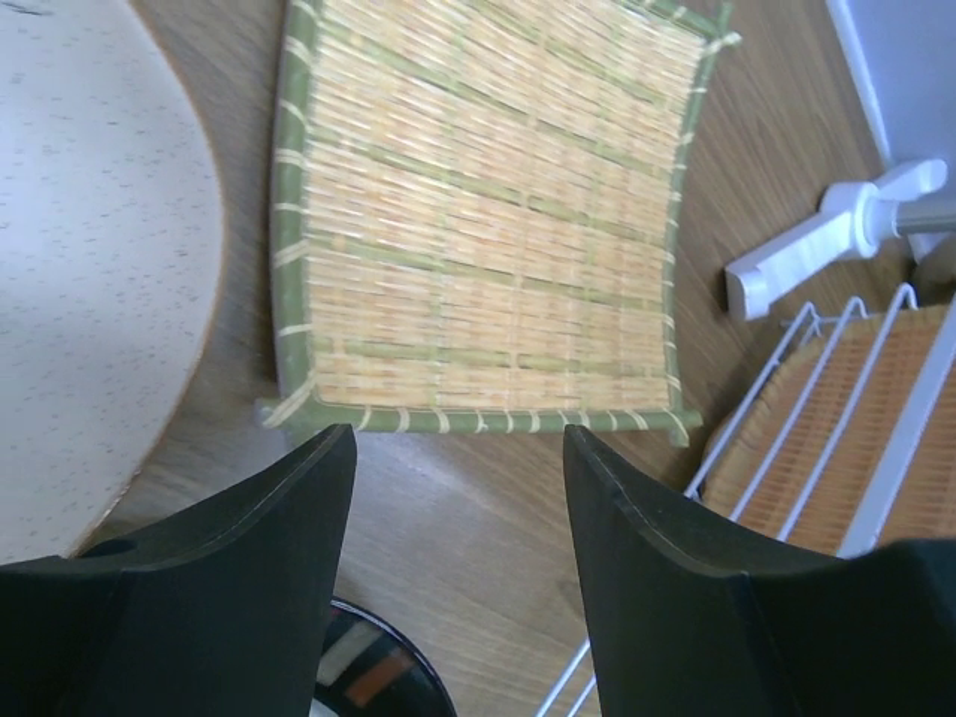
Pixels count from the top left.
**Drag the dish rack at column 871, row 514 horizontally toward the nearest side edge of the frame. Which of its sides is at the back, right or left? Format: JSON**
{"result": "left"}

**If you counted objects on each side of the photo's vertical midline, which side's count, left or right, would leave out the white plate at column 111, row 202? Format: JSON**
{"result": "right"}

